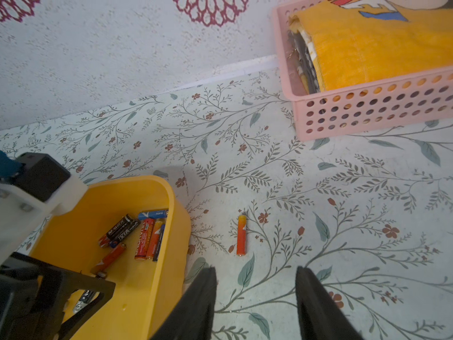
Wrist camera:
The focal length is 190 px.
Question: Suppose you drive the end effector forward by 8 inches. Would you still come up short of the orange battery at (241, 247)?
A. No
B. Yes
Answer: A

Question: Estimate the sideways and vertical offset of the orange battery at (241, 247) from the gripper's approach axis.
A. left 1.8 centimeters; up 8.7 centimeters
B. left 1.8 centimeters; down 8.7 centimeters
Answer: B

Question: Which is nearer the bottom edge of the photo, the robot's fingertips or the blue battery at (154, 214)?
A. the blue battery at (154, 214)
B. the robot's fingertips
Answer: B

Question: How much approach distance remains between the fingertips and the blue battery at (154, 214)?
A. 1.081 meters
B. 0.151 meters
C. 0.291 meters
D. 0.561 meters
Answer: B

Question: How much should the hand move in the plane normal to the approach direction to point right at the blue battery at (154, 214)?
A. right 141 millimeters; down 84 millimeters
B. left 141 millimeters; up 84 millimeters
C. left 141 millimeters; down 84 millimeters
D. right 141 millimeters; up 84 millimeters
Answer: C

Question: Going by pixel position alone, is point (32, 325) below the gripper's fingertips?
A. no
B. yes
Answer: B

